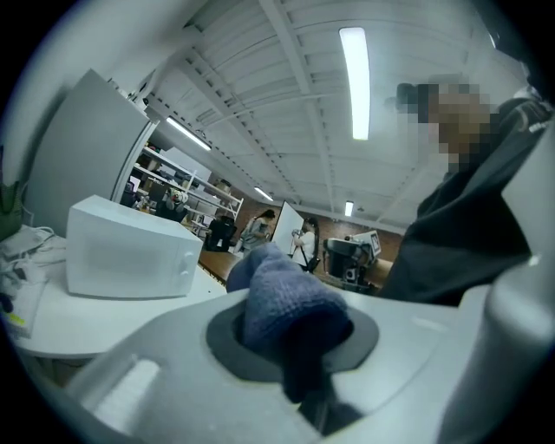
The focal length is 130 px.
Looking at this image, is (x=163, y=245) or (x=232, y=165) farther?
(x=232, y=165)

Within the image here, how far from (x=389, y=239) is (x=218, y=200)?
6.29 metres

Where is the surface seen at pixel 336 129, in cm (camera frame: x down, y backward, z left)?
(-133.0, -161.0, -77.2)

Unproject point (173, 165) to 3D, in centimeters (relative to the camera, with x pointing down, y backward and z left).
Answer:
(-123.5, -228.1, 246.3)

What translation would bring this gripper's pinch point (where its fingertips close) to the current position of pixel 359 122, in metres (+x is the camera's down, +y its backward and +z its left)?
(-1.034, -0.907, -0.755)

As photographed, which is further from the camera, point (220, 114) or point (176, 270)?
point (220, 114)

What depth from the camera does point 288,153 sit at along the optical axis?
2.59 meters

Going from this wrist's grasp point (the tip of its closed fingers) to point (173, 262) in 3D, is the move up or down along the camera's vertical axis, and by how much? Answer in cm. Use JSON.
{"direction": "down", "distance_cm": 9.3}

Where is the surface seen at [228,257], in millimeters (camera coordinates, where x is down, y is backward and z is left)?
(410, -1359, 608)

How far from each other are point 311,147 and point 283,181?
1.72 meters

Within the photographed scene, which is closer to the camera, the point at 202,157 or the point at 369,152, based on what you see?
the point at 369,152

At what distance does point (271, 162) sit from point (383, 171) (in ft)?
8.17

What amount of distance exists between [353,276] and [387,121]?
1.95 meters

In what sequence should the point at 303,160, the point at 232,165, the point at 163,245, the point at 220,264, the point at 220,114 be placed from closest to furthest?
the point at 163,245
the point at 220,264
the point at 220,114
the point at 303,160
the point at 232,165

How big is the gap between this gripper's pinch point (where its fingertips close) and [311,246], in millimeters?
1821

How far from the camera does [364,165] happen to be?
81.68 inches

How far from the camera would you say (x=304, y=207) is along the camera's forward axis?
507.0cm

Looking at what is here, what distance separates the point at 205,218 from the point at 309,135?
296.3 cm

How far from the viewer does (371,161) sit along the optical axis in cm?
192.0

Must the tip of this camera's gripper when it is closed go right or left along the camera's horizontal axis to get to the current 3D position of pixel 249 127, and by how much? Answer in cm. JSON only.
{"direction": "left", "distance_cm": 64.8}

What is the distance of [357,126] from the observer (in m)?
1.06

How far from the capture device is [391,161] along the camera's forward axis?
1.69 meters

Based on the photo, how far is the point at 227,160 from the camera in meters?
3.56

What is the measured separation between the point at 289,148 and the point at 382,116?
173.7cm

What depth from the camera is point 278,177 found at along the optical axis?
3.60 meters

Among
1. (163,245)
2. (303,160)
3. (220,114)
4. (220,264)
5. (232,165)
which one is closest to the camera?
(163,245)

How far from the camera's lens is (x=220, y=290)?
60.8cm
